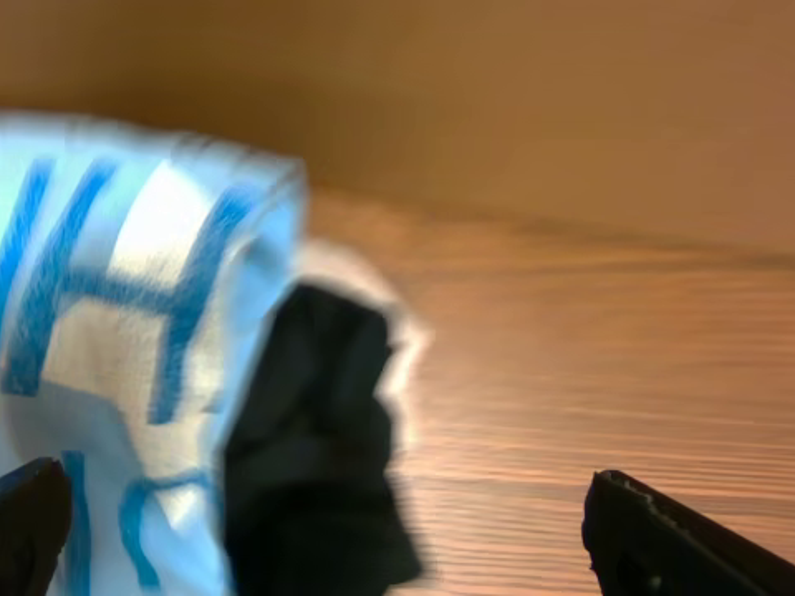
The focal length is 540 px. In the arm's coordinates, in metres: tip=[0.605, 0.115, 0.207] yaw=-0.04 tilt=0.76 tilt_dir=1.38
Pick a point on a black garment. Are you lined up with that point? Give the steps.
Black garment: pixel (317, 535)
Spot straight below the gripper: (289, 475)
Error right in the picture ≈ 0.010 m
Error up in the picture ≈ -0.020 m
Picture right, in the arm's axes = (cos(yaw), sin(yaw)) = (cos(-0.04), sin(-0.04)) = (0.999, -0.040)
Picture up, in the arm's axes = (-sin(yaw), cos(yaw)) = (0.040, 0.999)
Move = error right · picture right + error up · picture up = 0.010 · (0.999, -0.040) + (-0.020) · (0.040, 0.999) = (0.009, -0.020) m
Goal = tip + move = (0.605, 0.115) + (0.009, -0.020) = (0.614, 0.095) m
Length of the move = √(0.009² + (-0.020)²) = 0.022 m
Lined up (within 0.02 m)? 0.022 ≥ 0.02, so no
